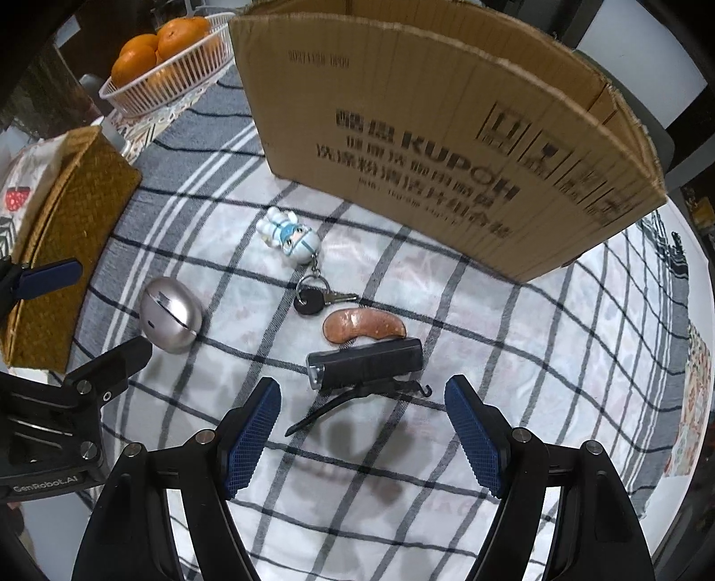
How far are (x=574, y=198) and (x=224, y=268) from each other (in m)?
0.233

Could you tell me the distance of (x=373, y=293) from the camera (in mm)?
196

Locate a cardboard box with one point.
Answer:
(447, 134)

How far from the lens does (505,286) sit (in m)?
0.201

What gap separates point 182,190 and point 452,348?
0.281 meters

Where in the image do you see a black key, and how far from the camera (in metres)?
[313,303], 0.187 metres

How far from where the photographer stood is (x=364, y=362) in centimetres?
16.0

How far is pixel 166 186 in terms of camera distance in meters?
0.210

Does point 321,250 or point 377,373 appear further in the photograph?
point 321,250

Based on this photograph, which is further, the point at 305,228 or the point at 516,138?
the point at 305,228

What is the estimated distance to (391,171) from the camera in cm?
14.9

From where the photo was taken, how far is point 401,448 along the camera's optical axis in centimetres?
17.4

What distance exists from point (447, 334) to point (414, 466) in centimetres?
9.9

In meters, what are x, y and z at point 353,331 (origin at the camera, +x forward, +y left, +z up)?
(0.181, 0.005, -0.015)

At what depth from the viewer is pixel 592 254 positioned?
215mm

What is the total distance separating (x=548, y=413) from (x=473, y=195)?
186mm

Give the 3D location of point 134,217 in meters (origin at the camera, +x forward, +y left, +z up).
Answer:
(0.202, 0.237, 0.094)

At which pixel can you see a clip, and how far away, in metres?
(366, 367), 0.160 metres

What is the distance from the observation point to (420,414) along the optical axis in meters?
0.180

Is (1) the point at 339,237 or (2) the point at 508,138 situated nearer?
(2) the point at 508,138
